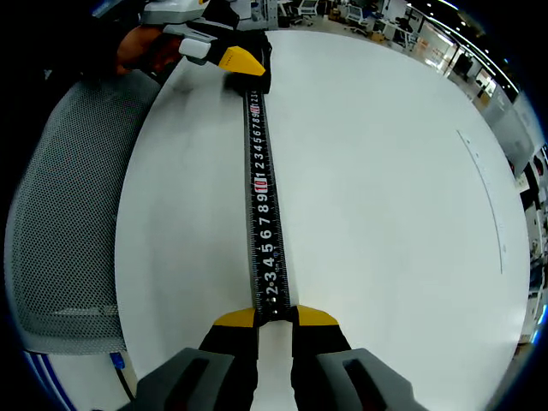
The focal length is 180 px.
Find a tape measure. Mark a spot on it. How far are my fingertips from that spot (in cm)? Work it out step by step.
Where the fingertips would meet: pixel (281, 300), depth ≈ 12.5 cm
Tape measure: pixel (267, 256), depth ≈ 12.2 cm
Ahead = object depth - fingertip depth = 12.2 - 12.5 = -0.3 cm
Right of the fingertips ≈ -1.0 cm
Down from the fingertips ≈ -3.6 cm
Total distance = √(ahead² + right² + down²) = √((-0.3)² + (-1.0)² + (-3.6)²) = 3.7 cm
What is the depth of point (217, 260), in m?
0.14
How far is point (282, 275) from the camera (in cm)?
11.8
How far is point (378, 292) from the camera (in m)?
0.13
